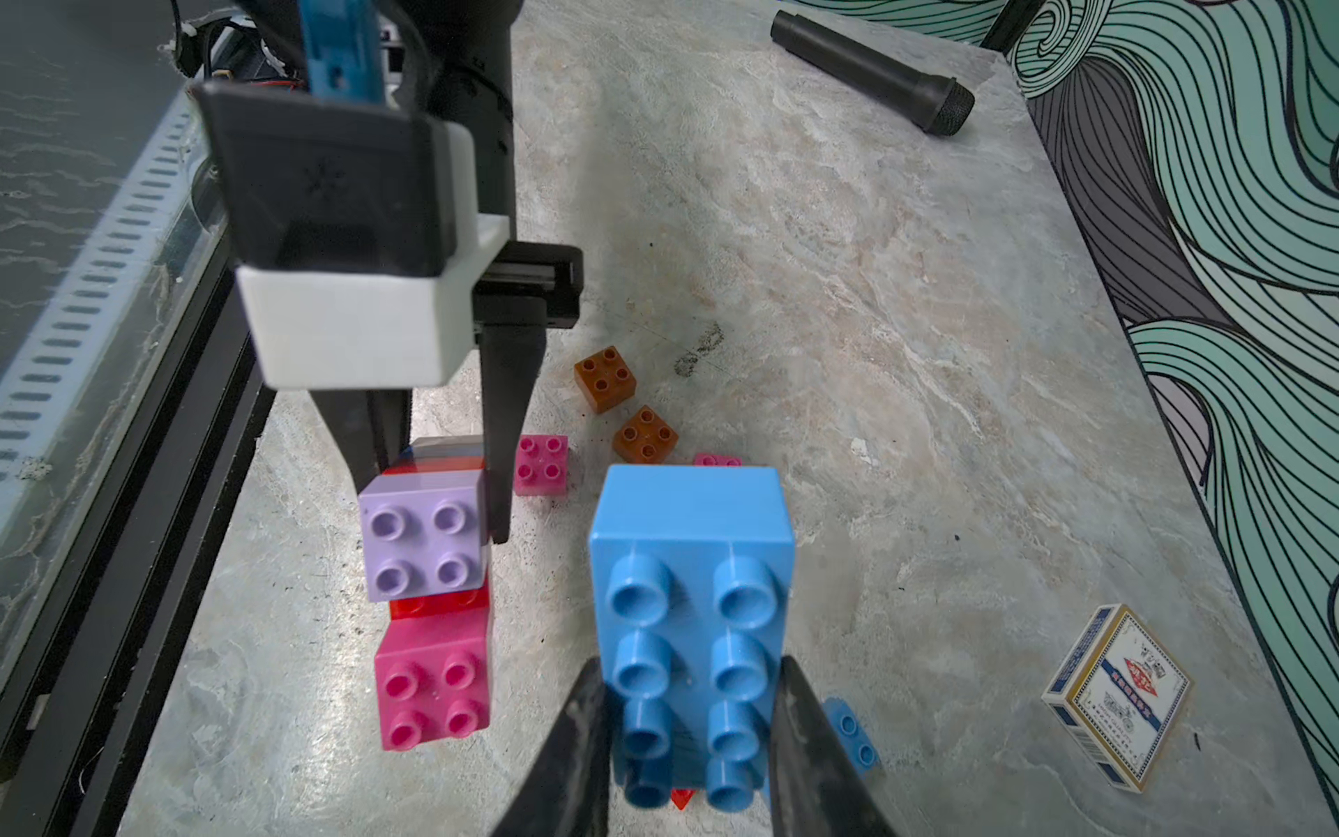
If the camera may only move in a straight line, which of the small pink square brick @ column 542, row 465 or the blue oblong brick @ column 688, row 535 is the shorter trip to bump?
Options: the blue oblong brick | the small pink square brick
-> the blue oblong brick
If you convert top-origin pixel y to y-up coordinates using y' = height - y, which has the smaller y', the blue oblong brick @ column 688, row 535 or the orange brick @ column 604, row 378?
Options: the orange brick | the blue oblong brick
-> the blue oblong brick
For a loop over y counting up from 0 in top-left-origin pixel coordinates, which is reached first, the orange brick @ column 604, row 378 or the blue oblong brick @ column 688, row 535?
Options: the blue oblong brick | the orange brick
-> the orange brick
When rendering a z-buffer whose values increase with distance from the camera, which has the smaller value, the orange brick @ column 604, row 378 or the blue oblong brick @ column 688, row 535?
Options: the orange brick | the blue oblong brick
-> the blue oblong brick
